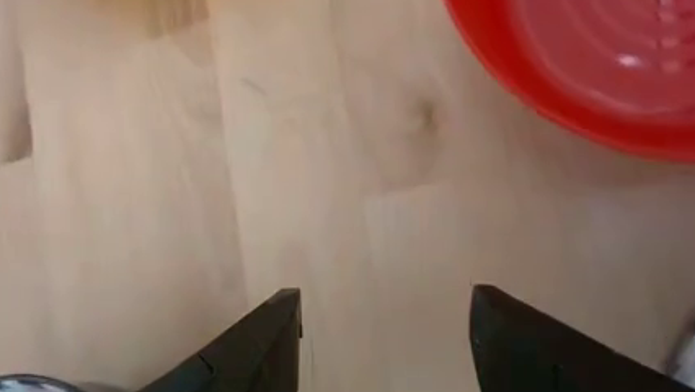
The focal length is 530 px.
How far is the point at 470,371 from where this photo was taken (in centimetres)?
16.2

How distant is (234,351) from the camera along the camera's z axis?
2.89 inches

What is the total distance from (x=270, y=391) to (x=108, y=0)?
0.196 meters

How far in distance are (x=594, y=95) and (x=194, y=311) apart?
0.152 m

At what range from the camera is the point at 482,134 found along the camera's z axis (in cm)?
16.4

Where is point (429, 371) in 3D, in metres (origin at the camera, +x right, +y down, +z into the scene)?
(0.026, 0.056, 0.166)

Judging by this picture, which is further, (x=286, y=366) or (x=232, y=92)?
(x=232, y=92)

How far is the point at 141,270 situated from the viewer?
204mm

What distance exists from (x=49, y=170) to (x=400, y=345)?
164 mm

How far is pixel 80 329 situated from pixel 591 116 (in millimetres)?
204

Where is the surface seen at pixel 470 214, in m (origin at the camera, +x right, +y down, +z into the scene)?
(0.038, 0.006, 0.164)

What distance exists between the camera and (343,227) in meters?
0.177

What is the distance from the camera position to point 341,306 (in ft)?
0.579

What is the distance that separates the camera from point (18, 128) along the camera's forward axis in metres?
0.228

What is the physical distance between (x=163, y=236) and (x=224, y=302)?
0.119 feet

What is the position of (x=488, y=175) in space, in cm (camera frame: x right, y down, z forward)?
(4.3, -0.6, 16.3)

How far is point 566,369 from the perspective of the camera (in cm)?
7.0

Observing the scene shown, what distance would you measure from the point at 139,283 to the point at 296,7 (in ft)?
0.393

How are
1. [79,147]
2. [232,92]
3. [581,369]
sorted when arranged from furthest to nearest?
[79,147] → [232,92] → [581,369]

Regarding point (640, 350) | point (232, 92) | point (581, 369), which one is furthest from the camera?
point (232, 92)

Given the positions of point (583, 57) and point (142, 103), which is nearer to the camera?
point (583, 57)

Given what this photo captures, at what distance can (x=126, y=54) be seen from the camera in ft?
0.687

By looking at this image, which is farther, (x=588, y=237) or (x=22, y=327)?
(x=22, y=327)
